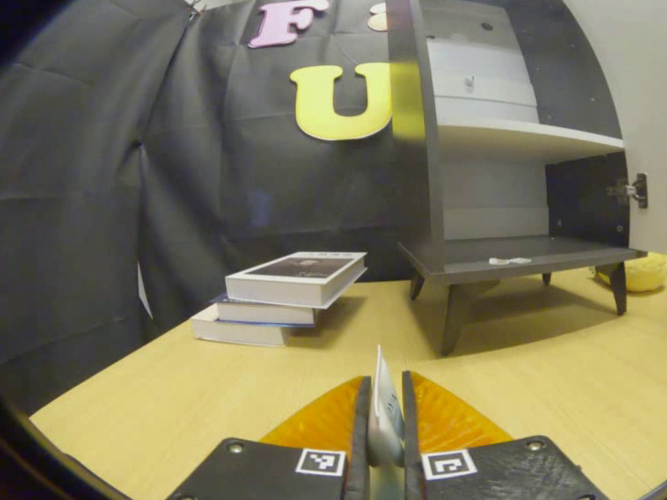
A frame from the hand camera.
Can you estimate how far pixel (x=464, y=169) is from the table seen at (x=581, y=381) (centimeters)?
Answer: 51.5
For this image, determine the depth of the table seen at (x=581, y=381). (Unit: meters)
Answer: 0.216
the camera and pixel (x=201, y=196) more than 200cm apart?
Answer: No.
